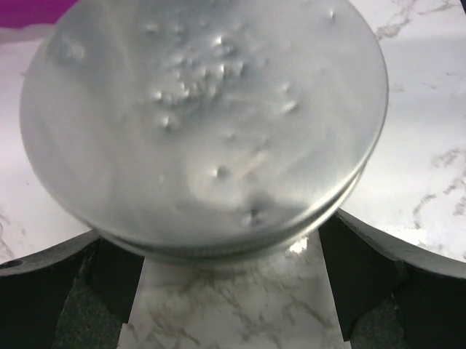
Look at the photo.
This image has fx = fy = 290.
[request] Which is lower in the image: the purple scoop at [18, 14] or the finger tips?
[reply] the finger tips
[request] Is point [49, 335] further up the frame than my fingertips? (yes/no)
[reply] no
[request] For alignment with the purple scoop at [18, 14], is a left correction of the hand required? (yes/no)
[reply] yes
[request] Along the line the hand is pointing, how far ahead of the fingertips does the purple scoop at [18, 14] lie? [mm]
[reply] 120 millimeters
